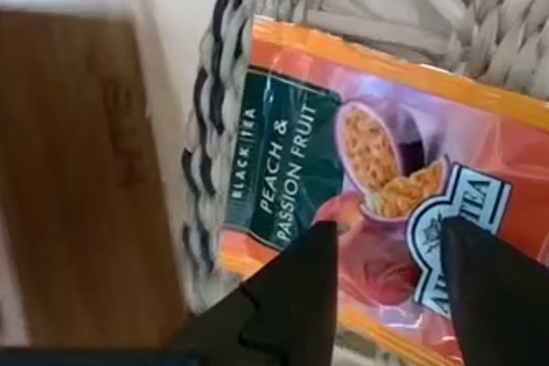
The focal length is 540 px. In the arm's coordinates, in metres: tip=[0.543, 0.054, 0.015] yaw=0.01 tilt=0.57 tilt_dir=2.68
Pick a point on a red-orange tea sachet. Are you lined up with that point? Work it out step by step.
Red-orange tea sachet: at (391, 208)
Going straight down, the gripper lands at: (395, 247)
Gap right in the picture: about 0.001 m
Gap up in the picture: about 0.008 m
Picture right, in the arm's axes = (cos(yaw), sin(yaw)) = (cos(0.01), sin(0.01)) = (1.000, 0.010)
Picture up, in the arm's axes = (-sin(yaw), cos(yaw)) = (-0.010, 1.000)
Move = gap right * picture right + gap up * picture up = 0.001 * (1.000, 0.010) + 0.008 * (-0.010, 1.000) = (0.001, 0.008) m
Target = tip + move = (0.543, 0.054) + (0.001, 0.008) = (0.544, 0.062) m
Length of the move = sqrt(0.001^2 + 0.008^2) = 0.008 m
Lined up (within 0.02 m)? 0.008 < 0.02, so yes
